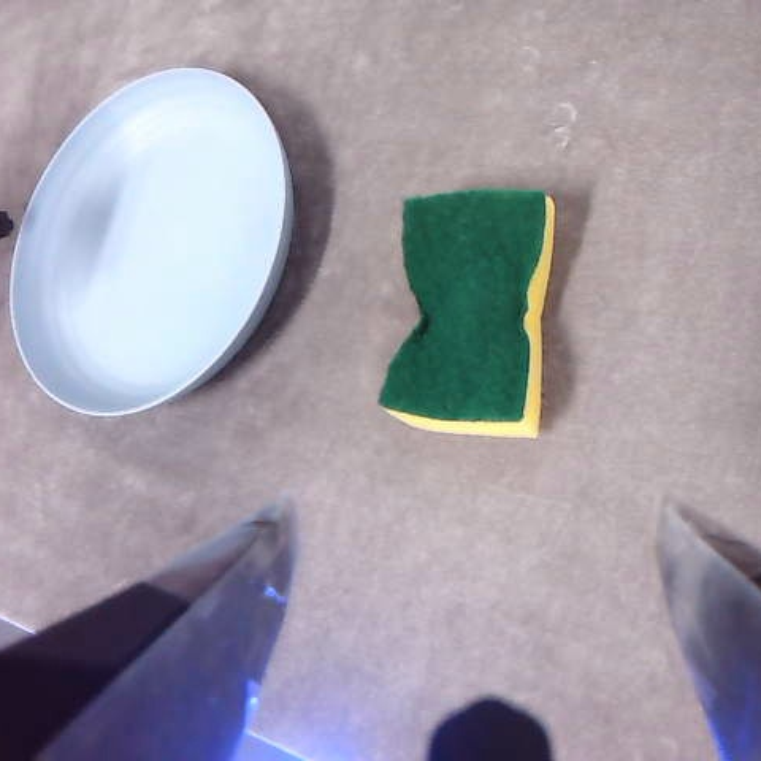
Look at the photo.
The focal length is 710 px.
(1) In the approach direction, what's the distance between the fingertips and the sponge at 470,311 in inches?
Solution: 6.8
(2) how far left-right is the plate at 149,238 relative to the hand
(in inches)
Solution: 7.6 left
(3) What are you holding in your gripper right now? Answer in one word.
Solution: Nothing
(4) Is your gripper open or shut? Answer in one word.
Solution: Open
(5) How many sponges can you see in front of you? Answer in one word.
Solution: One
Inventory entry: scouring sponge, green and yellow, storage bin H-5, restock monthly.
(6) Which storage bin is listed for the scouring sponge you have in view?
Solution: Bin H-5
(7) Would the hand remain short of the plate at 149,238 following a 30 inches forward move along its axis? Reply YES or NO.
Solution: NO
